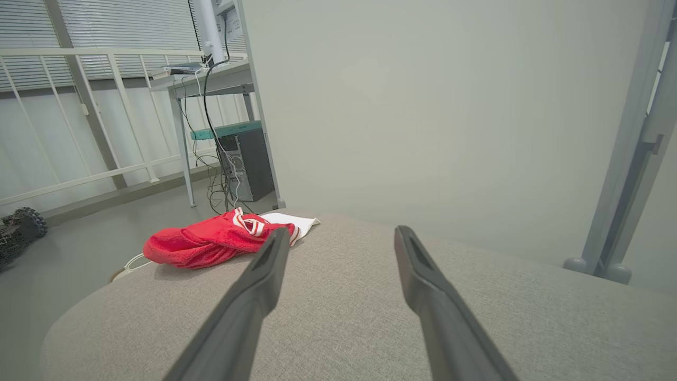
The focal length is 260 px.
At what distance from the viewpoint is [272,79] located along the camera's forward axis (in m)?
0.852

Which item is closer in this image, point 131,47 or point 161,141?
point 131,47

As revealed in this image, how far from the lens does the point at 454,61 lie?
0.542 meters

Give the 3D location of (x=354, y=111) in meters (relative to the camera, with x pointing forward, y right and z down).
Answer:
(0.724, 0.047, -0.216)

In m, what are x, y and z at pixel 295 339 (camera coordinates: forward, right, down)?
(0.258, -0.041, 0.149)

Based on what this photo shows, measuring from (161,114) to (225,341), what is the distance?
7.979 feet

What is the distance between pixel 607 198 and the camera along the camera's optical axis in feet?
1.526

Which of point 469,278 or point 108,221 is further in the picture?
point 108,221

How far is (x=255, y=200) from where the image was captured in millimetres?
1727

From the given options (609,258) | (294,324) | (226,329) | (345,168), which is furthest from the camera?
(345,168)

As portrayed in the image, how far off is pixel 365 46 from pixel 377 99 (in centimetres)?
13.2

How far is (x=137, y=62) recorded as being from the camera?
68.80 inches

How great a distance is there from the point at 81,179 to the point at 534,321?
2.392m

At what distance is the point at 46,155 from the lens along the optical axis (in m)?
1.546

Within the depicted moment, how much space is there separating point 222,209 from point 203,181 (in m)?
0.742

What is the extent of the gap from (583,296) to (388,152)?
497mm

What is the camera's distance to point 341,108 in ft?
2.445

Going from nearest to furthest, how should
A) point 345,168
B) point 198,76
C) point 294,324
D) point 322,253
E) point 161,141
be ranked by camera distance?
1. point 294,324
2. point 322,253
3. point 345,168
4. point 198,76
5. point 161,141

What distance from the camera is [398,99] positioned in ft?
2.106

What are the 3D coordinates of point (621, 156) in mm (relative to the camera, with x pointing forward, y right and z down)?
(436, 500, -60)

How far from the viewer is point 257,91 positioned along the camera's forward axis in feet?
2.969

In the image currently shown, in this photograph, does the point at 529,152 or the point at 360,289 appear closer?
the point at 360,289

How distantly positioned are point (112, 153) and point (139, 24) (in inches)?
35.83
